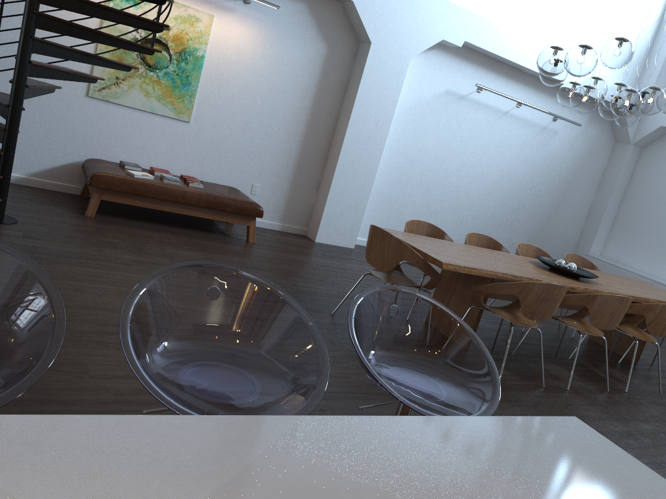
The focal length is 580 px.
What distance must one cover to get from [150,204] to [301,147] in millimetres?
2223

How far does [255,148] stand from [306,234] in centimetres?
136

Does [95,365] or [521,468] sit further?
[95,365]

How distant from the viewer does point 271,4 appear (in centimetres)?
631

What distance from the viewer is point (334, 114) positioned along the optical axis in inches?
289

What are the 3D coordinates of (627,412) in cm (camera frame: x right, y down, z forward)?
(228, 127, 446)

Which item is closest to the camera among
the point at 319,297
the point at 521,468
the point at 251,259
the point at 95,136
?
the point at 521,468

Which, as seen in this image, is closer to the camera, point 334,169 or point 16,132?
point 16,132

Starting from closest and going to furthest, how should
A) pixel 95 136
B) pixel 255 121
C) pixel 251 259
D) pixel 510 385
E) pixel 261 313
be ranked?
pixel 261 313 → pixel 510 385 → pixel 251 259 → pixel 95 136 → pixel 255 121

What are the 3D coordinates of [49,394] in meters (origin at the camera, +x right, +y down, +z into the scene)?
(-1.26, 0.64, 2.55)

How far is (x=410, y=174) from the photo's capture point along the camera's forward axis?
8.14m

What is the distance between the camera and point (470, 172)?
28.2 ft

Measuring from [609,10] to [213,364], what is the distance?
9460 millimetres

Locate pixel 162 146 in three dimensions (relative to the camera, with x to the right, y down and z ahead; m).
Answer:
(-1.94, -1.17, 6.54)

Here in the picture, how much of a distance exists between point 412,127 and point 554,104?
102 inches

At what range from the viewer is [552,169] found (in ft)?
30.6

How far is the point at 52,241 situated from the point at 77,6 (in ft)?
5.98

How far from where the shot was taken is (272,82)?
6868mm

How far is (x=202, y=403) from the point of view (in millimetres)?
1299

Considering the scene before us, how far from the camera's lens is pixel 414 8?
705 cm

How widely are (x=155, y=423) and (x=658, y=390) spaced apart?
5465 millimetres

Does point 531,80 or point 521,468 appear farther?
point 531,80

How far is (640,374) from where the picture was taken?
5662 millimetres
